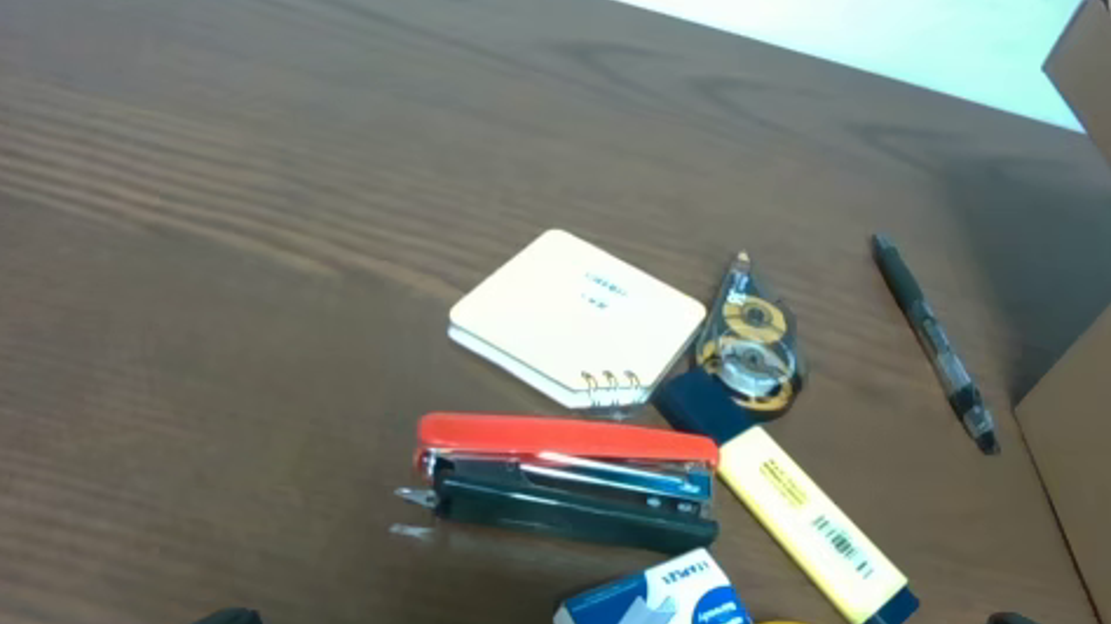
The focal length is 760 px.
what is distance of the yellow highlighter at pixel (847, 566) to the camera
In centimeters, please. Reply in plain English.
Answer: From the viewpoint of this photo, the yellow highlighter at pixel (847, 566) is 25.2 cm away.
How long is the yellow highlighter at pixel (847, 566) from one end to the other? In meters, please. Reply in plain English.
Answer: A ruler laid along the yellow highlighter at pixel (847, 566) would read about 0.115 m.
